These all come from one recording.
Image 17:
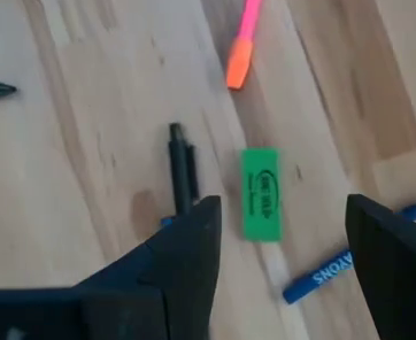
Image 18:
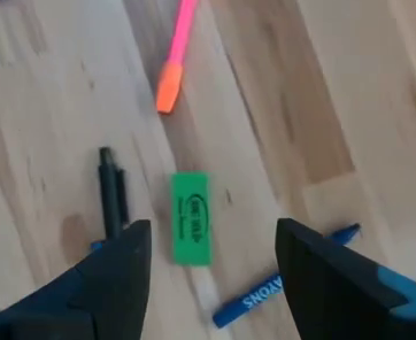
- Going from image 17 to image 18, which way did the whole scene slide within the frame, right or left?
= left
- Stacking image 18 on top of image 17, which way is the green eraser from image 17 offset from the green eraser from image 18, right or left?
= right
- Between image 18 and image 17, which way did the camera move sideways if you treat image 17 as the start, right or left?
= right
